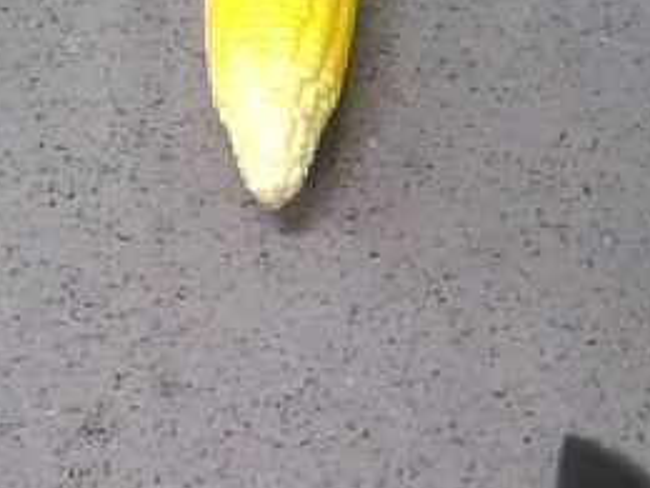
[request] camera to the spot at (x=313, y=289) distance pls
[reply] 33.5 centimetres
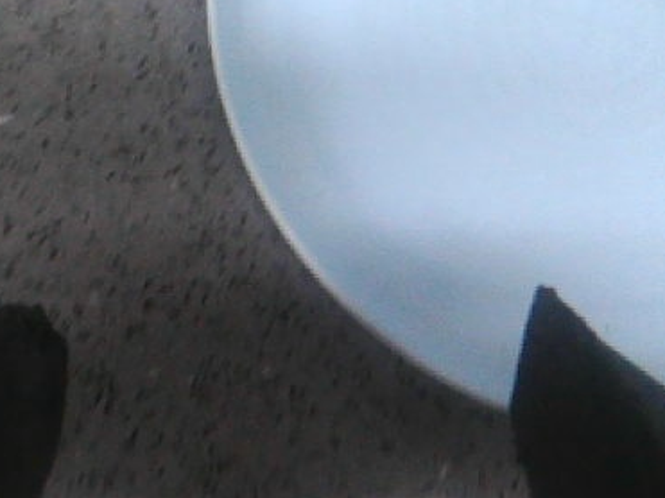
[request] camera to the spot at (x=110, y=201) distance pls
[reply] 19.4 centimetres
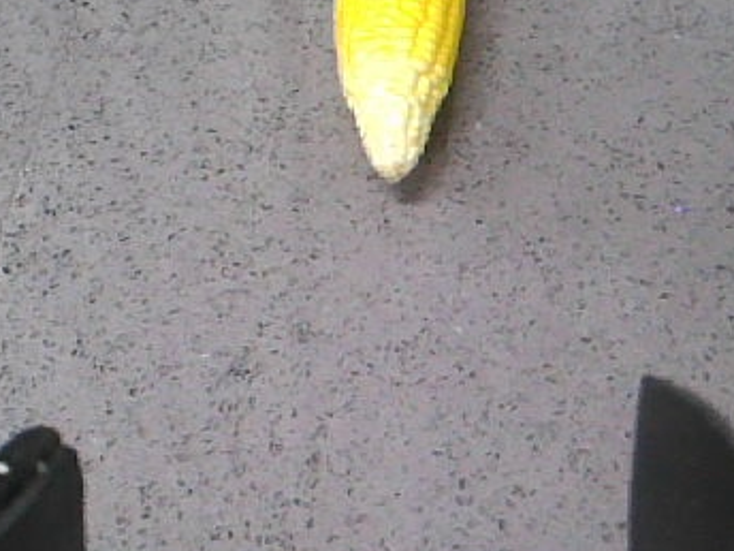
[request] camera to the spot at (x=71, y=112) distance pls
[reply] 36.5 centimetres
